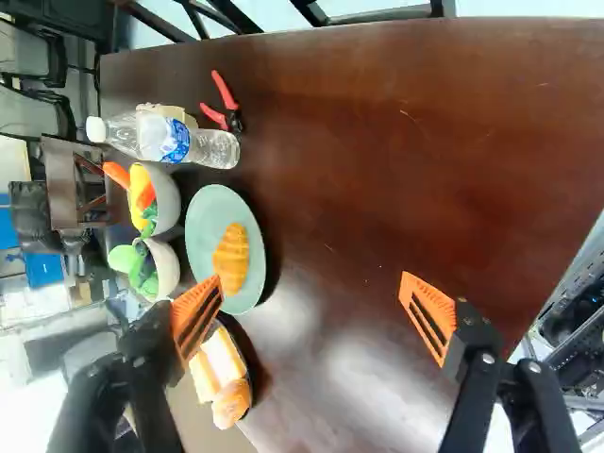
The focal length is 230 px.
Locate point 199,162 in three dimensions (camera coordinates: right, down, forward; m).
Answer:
(-0.175, -0.114, 0.354)

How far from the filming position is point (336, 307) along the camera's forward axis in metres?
0.320

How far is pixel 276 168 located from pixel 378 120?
0.161 m

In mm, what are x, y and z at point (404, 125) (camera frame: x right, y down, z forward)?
(98, -115, 236)

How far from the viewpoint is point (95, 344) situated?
6.878ft

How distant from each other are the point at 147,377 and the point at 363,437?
1.174 feet

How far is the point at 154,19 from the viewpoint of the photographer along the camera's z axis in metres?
0.636

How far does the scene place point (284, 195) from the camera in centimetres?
34.5

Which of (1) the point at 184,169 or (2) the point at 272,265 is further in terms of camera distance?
(1) the point at 184,169

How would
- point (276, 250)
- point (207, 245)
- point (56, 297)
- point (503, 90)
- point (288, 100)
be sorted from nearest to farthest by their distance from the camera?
1. point (503, 90)
2. point (288, 100)
3. point (276, 250)
4. point (207, 245)
5. point (56, 297)

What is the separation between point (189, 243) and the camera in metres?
0.501

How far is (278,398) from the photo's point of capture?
42.5 cm

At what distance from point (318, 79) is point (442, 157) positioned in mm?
181

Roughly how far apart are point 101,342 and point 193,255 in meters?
2.610

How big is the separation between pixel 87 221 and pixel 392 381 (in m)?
1.185

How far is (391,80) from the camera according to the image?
0.779 feet

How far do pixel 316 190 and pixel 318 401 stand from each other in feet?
1.113

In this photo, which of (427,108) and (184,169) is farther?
(184,169)

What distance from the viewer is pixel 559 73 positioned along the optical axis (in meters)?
0.166

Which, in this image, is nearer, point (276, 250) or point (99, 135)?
point (99, 135)

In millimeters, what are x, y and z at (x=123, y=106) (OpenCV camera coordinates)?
(-541, -371, 637)

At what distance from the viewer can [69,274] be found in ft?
8.866

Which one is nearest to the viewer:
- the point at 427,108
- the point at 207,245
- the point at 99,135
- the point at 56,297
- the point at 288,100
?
the point at 427,108
